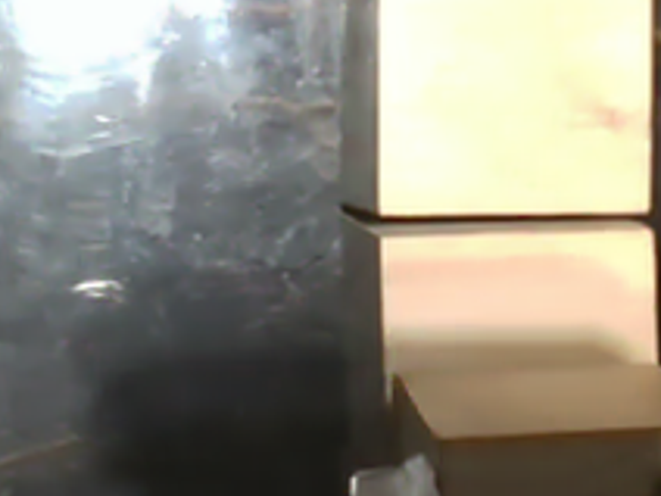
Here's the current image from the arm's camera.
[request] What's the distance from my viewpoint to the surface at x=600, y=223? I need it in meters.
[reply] 0.25
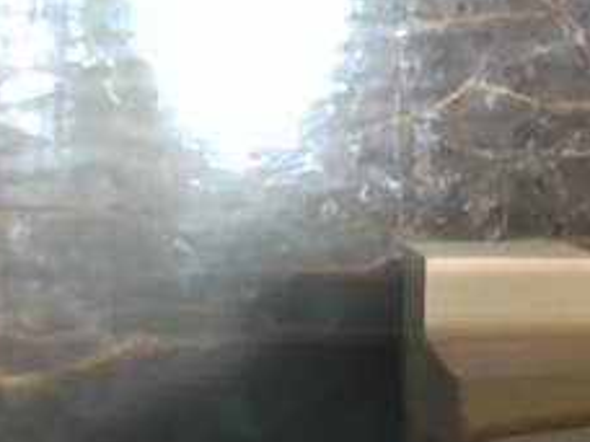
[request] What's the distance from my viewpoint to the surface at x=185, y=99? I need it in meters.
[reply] 0.34
